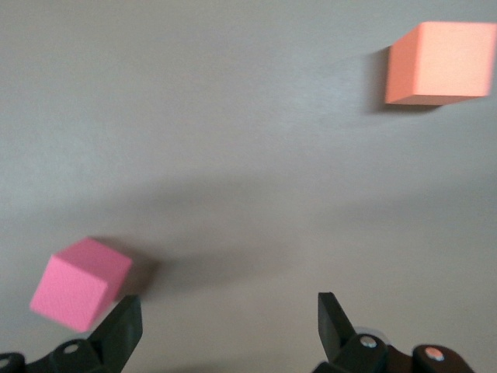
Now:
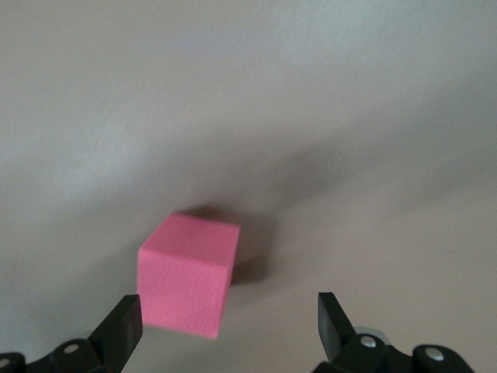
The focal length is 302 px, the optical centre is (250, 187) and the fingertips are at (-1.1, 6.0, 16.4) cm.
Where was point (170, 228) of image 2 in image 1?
[82, 246]
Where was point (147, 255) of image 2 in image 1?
[58, 262]
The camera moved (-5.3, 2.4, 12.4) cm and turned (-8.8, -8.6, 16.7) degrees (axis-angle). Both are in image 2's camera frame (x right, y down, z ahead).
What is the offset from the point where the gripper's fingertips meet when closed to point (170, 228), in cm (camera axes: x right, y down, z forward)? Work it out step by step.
Same point in image 1: (82, 246)
Lens distortion: small, but the parallax is too slight for a reliable depth
Depth by eye ≈ 22.5 cm
Right of the camera = (x - centre x) × depth / focal length = (170 - 250) × 22.5 / 302 = -6.0 cm
Down from the camera = (y - centre y) × depth / focal length = (228 - 187) × 22.5 / 302 = 3.1 cm
From the fingertips = (right, down, depth) - fingertips = (-6.0, 3.1, 22.5) - (-1.1, 6.0, 16.4) = (-4.9, -2.9, 6.1) cm
Would the fingertips close on that exact spot? no
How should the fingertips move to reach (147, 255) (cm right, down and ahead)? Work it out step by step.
Same point in image 1: (58, 262)
Lens distortion: small
With the camera's turn undone = (58, 262) rotated by (8.8, 8.6, -16.7) degrees = (141, 251)
Shift in x = 141 - 147 = -6 px, too small to triangulate
Depth by eye ≈ 19.3 cm
Right of the camera = (x - centre x) × depth / focal length = (147 - 250) × 19.3 / 302 = -6.6 cm
Down from the camera = (y - centre y) × depth / focal length = (255 - 187) × 19.3 / 302 = 4.3 cm
From the fingertips = (right, down, depth) - fingertips = (-6.6, 4.3, 19.3) - (-1.1, 6.0, 16.4) = (-5.5, -1.7, 2.9) cm
Would the fingertips close on that exact spot? no
